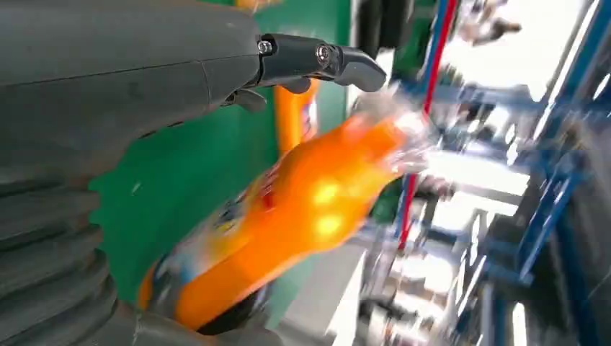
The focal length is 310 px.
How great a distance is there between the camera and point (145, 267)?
0.372m

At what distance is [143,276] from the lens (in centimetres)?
37.2

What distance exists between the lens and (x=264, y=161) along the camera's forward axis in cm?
54.2

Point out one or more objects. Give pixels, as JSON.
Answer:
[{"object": "bottle", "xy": [288, 217]}]
